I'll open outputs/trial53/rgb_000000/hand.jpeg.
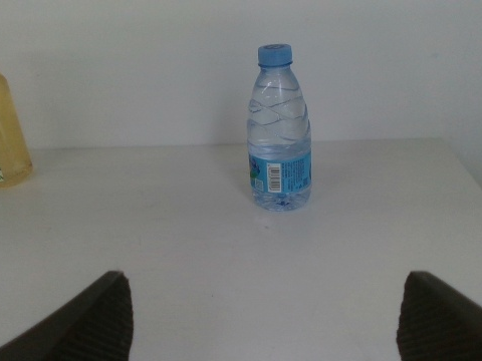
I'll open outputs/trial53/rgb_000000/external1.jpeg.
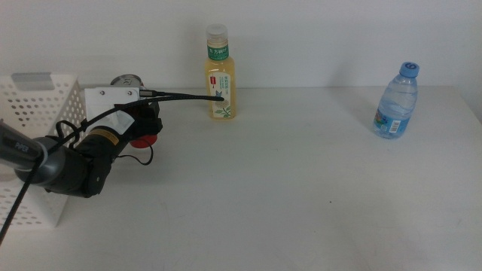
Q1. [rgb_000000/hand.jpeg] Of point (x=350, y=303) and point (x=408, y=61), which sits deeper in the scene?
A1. point (x=408, y=61)

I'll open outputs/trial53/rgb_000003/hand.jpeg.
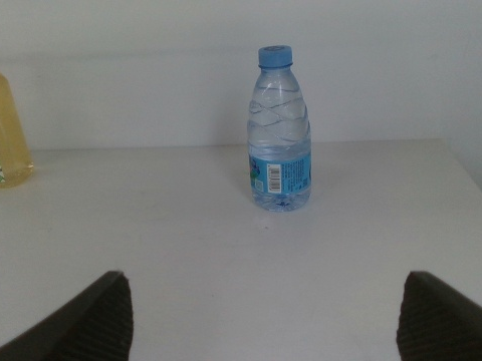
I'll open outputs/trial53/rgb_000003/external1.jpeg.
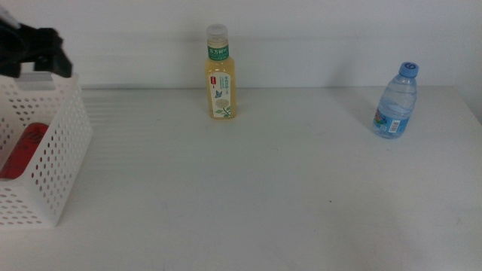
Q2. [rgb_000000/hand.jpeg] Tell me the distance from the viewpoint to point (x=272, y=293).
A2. about 37.4 cm

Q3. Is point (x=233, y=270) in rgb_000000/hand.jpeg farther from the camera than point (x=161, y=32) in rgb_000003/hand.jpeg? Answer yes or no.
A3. no

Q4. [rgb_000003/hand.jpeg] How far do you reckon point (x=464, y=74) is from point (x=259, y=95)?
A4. about 31.2 cm

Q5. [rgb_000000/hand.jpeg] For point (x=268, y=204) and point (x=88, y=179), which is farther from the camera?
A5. point (x=88, y=179)

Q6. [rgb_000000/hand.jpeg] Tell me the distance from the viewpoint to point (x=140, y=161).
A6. about 62.4 cm

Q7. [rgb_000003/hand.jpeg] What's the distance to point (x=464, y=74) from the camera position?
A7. about 59.1 cm

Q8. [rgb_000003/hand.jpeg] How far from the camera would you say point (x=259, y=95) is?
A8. about 44.7 cm

